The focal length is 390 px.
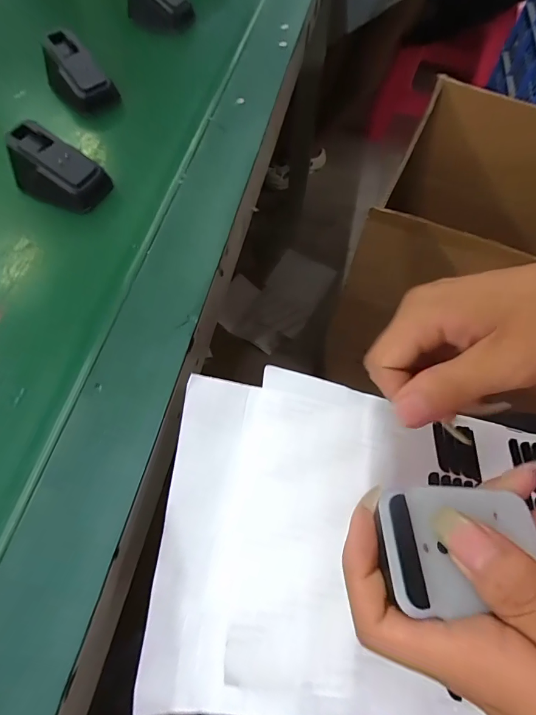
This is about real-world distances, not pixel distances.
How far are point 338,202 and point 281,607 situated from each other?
144.7 centimetres

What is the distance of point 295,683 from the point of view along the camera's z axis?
0.602 ft

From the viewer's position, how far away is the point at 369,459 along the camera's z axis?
0.249 metres

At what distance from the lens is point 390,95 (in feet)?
4.000

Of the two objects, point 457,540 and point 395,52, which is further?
point 395,52

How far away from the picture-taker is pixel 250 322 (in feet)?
3.717

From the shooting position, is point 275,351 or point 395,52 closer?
point 275,351

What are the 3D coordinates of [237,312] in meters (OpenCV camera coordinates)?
(-0.089, -0.129, 1.124)

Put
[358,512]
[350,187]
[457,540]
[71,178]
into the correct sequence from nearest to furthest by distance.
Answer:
[457,540] < [358,512] < [71,178] < [350,187]

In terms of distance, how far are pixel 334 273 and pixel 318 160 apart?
0.466 m

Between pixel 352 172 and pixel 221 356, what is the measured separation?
903 millimetres

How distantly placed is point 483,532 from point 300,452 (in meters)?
0.114

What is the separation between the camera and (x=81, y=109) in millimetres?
358

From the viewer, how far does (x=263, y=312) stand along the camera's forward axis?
1136 mm

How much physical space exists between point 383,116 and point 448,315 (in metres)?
1.357

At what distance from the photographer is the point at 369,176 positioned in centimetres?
144.8

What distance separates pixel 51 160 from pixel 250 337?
854 mm

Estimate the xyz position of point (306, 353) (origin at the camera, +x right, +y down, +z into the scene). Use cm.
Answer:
(10.2, -1.0, 102.5)

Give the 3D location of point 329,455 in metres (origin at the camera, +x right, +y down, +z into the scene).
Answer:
(0.039, 0.062, 0.244)

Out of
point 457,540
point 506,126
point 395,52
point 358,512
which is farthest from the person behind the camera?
point 395,52

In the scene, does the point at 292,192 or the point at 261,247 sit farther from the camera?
the point at 292,192

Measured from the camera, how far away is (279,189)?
130.9 cm

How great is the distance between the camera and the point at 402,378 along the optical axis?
0.202m
